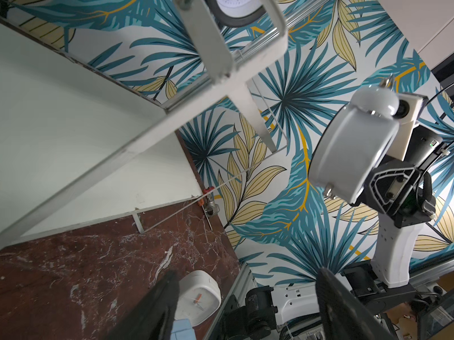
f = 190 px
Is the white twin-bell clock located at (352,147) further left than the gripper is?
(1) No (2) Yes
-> (1)
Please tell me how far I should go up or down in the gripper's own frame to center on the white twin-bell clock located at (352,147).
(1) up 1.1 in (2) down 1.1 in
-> (1)
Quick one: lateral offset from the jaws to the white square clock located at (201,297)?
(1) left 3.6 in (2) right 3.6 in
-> (1)
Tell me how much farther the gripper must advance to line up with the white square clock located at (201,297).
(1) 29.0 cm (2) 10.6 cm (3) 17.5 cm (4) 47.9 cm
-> (3)
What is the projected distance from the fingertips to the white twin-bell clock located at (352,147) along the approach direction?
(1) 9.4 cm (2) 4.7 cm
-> (1)
